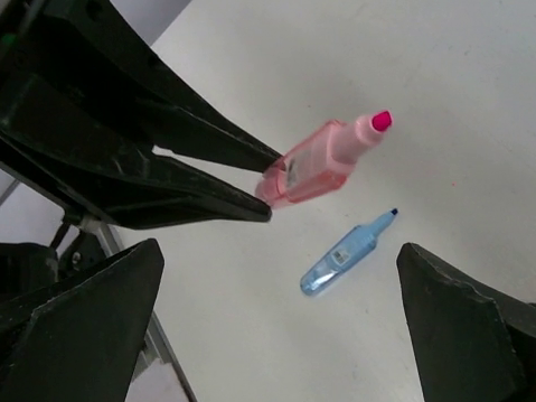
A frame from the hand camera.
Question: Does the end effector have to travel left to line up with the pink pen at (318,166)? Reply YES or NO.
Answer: NO

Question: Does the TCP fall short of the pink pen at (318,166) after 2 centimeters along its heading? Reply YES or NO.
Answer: YES

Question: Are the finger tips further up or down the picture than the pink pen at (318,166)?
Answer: down

